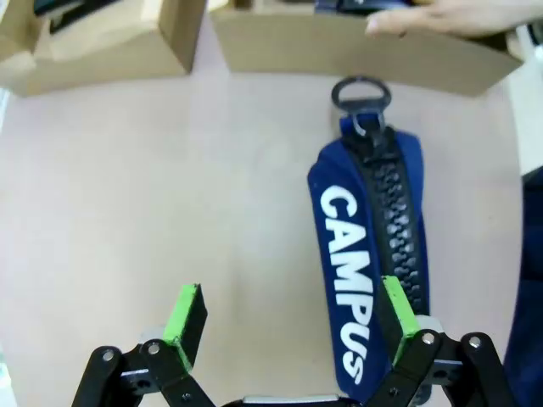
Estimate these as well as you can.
estimated depth of pixel (157, 203): 25.4 centimeters
depth reading for pixel (9, 217): 26.6 centimeters
range pixel (9, 217) to pixel (157, 203): 20.7 centimeters
pixel (351, 197) depth estimate: 19.9 centimeters
distance between pixel (379, 69) and pixel (131, 228): 25.2 centimeters
lens-to-pixel (513, 303) distance: 22.9 centimeters
